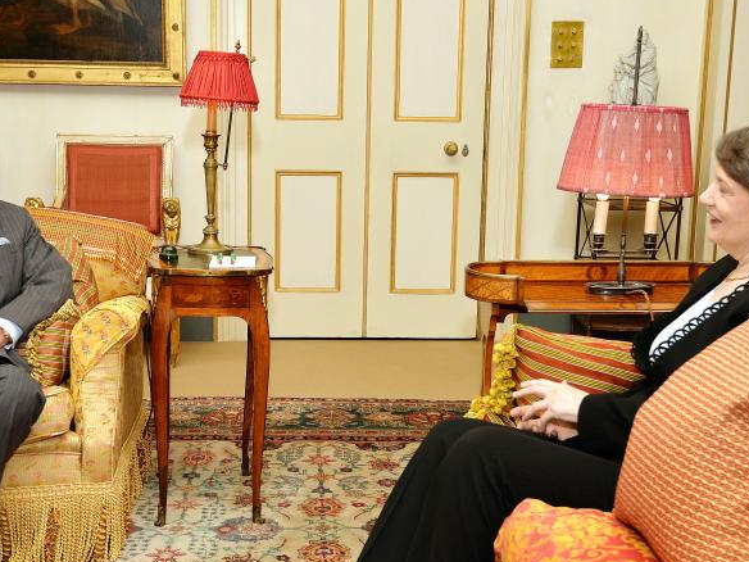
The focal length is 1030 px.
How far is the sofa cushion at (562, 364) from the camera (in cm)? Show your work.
Edge pixels: (493, 352), (637, 378)
Actual size ≈ 31.9 cm
Size in the image = √((637 - 493)² + (378 - 352)²) = 146 px
Depth = focal length × actual size / size in the image = 1030 × 31.9 / 146 = 225.0 cm
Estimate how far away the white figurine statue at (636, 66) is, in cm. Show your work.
Edge pixels: (640, 26), (638, 105)
Actual size ≈ 37.8 cm
Size in the image = √((640 - 638)² + (105 - 26)²) = 79 px
Depth = focal length × actual size / size in the image = 1030 × 37.8 / 79 = 492.8 cm
